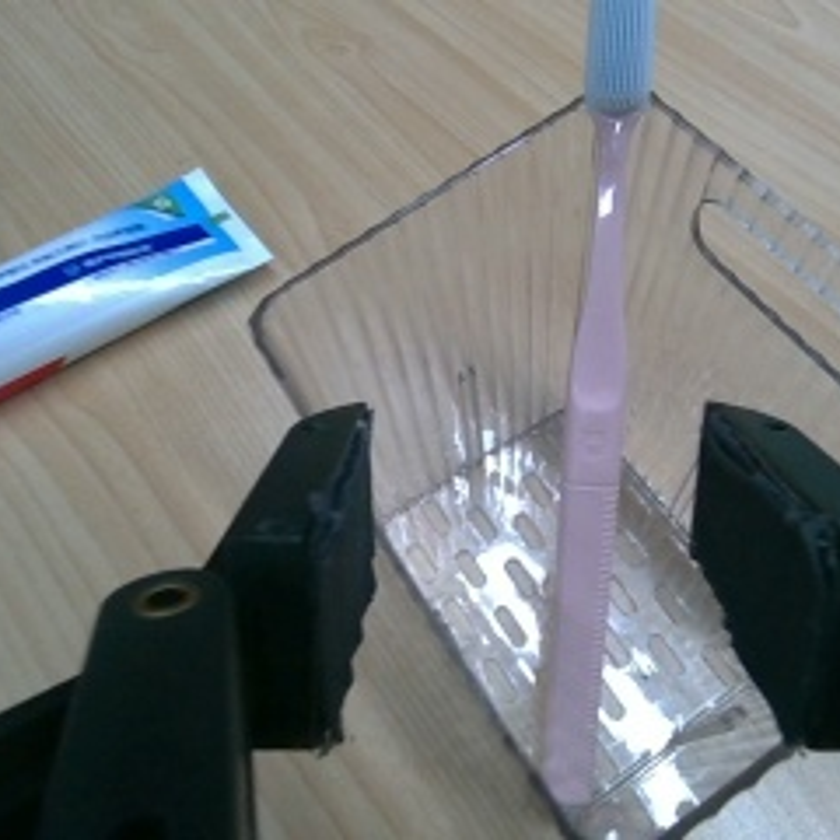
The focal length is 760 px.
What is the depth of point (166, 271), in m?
0.264
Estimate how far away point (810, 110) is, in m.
0.309
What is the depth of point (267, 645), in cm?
7.5
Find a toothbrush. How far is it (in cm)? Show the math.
Position in the image: (593, 376)
Edges: (569, 401), (625, 405)
Apparent size = √((625 − 569)² + (405 − 401)²) = 56 px
Real size ≈ 1.2 cm
Depth = focal length × real size / apparent size = 760 × 1.2 / 56 = 16.3 cm
